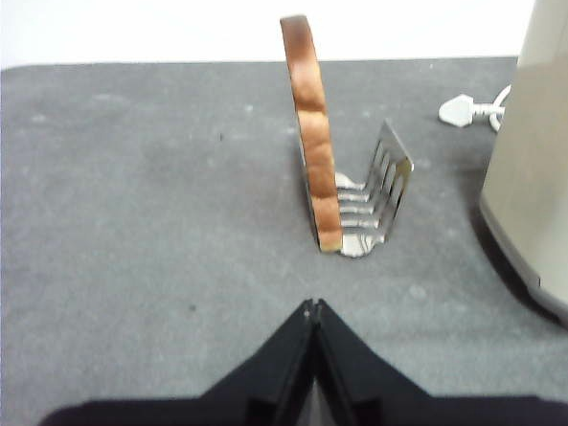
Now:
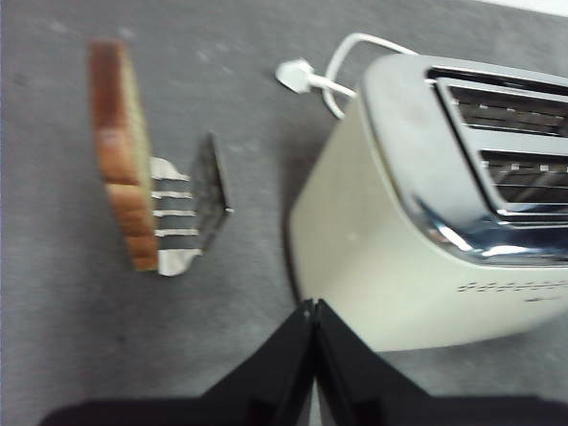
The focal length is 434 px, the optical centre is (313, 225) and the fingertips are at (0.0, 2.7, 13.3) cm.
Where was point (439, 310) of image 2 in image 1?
out of view
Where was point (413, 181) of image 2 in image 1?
out of view
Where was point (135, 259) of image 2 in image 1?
[320, 235]
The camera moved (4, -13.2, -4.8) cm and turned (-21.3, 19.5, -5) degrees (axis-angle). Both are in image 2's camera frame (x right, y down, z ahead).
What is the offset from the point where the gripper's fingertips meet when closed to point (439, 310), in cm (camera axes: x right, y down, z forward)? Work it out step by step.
Match in image 1: out of view, so can't triangulate
Depth by eye ≈ 26.7 cm
Right of the camera = (x - centre x) · depth / focal length = (439 - 313) · 26.7 / 434 = 7.8 cm
Down from the camera = (y - centre y) · depth / focal length = (310 - 225) · 26.7 / 434 = 5.2 cm
From the fingertips = (right, down, depth) - fingertips = (7.8, 5.2, 26.7) - (0.0, 2.7, 13.3) = (7.8, 2.5, 13.4) cm
Between the fingers? no
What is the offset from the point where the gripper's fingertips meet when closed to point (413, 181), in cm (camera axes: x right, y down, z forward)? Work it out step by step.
Match in image 1: out of view, so can't triangulate
Depth by eye ≈ 21.7 cm
Right of the camera = (x - centre x) · depth / focal length = (413 - 313) · 21.7 / 434 = 5.0 cm
Down from the camera = (y - centre y) · depth / focal length = (181 - 225) · 21.7 / 434 = -2.2 cm
From the fingertips = (right, down, depth) - fingertips = (5.0, -2.2, 21.7) - (0.0, 2.7, 13.3) = (5.0, -4.9, 8.4) cm
Between the fingers? no
